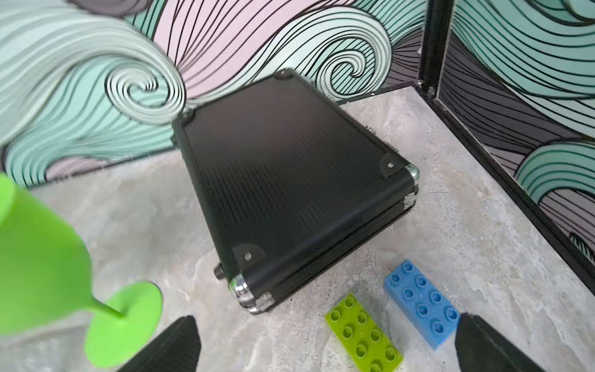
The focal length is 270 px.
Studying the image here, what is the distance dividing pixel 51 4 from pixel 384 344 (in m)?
0.525

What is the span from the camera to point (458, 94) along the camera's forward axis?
1.417 ft

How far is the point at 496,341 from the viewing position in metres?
0.075

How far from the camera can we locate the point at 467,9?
374 millimetres

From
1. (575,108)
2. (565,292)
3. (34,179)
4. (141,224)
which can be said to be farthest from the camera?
(34,179)

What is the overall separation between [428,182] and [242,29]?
1.119 ft

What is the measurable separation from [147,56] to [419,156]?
1.374ft

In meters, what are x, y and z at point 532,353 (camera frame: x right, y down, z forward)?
(0.192, 0.128, 0.206)

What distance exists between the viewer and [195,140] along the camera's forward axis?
0.361 m

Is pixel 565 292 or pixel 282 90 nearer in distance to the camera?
pixel 565 292

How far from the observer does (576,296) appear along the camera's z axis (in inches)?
8.81

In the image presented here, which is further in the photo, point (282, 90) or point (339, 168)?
point (282, 90)

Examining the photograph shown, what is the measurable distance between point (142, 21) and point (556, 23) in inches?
20.01

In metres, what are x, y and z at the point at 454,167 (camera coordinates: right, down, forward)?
(0.208, -0.023, 0.338)

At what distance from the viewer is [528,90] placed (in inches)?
12.18

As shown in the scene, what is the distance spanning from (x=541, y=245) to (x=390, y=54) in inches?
14.35

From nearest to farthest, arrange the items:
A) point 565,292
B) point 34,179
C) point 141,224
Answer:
point 565,292
point 141,224
point 34,179

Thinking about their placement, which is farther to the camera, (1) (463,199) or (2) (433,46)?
(2) (433,46)

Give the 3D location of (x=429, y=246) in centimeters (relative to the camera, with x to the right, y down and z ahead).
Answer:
(14.3, 6.0, 27.9)

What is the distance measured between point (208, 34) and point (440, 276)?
42.9 centimetres

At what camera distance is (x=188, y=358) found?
0.098 meters

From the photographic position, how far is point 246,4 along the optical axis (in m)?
0.392

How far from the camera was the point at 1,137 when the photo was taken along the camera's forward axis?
1.491ft
